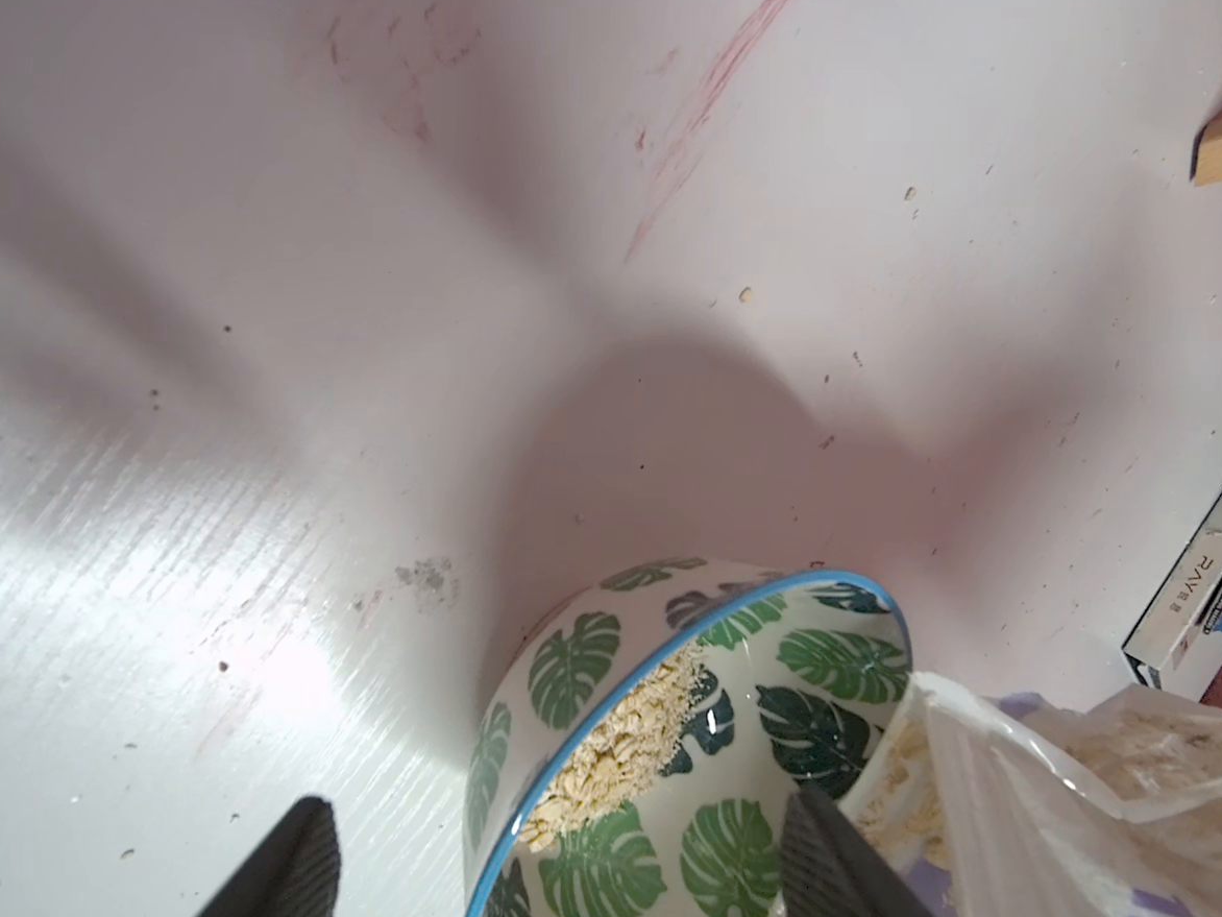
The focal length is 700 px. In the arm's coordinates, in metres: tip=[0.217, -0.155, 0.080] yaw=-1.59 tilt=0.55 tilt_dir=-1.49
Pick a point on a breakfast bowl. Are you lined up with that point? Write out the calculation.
Breakfast bowl: at (567, 676)
Spot straight below the gripper: (389, 561)
Error right in the picture ≈ 0.020 m
Error up in the picture ≈ -0.009 m
Picture right, in the arm's axes = (cos(yaw), sin(yaw)) = (cos(-1.59), sin(-1.59)) = (-0.019, -1.000)
Picture up, in the arm's axes = (-sin(yaw), cos(yaw)) = (1.000, -0.019)
Move = error right * picture right + error up * picture up = 0.020 * (-0.019, -1.000) + (-0.009) * (1.000, -0.019) = (-0.009, -0.020) m
Target = tip + move = (0.217, -0.155) + (-0.009, -0.020) = (0.208, -0.175) m
Length of the move = sqrt((-0.009)^2 + (-0.020)^2) = 0.022 m
Lined up (within 0.02 m)? 0.022 >= 0.02, so no
